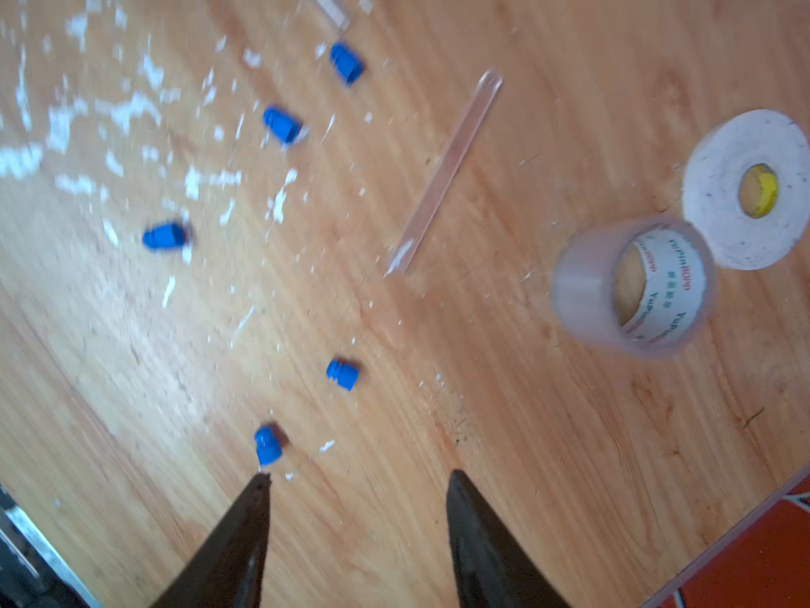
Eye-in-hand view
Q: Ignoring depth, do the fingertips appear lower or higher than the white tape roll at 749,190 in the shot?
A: Lower
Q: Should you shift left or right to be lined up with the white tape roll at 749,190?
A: Right
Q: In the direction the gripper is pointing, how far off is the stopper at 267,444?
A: 10.6 cm
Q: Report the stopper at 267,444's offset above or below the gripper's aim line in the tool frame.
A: Down by 10.3 cm
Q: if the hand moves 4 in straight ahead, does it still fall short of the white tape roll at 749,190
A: Yes
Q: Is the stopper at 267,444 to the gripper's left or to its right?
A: Left
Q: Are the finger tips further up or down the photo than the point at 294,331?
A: Down
